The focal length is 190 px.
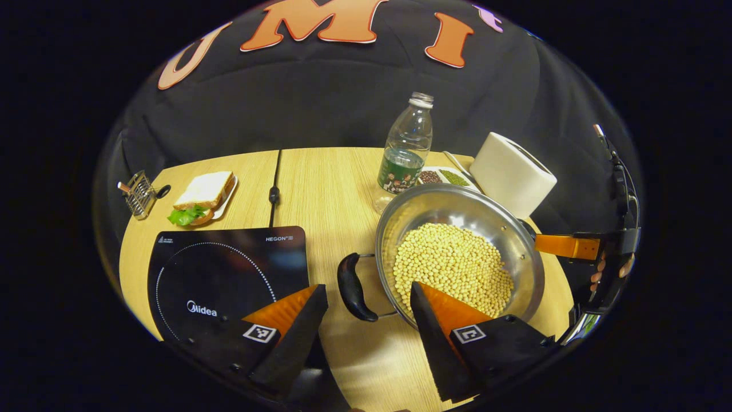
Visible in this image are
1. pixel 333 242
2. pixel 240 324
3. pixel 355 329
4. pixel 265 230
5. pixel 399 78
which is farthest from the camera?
pixel 399 78

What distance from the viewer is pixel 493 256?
25.2 cm

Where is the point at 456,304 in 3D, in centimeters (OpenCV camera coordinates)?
(6.3, 7.8, 9.9)

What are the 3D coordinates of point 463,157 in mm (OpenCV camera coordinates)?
(359, -208, 580)

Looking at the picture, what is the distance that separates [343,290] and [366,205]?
0.678 ft

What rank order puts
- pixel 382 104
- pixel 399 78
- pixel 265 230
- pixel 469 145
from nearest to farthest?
pixel 265 230, pixel 399 78, pixel 382 104, pixel 469 145

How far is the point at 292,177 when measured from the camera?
36.9cm

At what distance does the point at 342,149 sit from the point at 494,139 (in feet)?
1.35

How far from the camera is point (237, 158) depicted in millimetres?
411

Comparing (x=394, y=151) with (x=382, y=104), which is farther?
(x=382, y=104)

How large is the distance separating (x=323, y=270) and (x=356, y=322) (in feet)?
0.30

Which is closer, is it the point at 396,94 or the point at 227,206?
the point at 227,206

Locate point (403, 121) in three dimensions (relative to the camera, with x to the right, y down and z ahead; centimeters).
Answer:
(4.9, -12.5, 20.8)

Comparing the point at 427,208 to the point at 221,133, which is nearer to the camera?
the point at 427,208

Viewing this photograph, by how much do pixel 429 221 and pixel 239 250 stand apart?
0.29m

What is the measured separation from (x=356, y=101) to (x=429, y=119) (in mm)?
293

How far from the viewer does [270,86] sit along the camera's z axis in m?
0.31

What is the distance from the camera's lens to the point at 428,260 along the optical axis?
240 millimetres

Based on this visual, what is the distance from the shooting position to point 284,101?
0.36m

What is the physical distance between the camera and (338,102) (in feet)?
1.31

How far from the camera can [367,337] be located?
6.65 inches

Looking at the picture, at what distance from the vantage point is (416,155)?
0.23 metres

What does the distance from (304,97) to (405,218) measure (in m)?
0.41
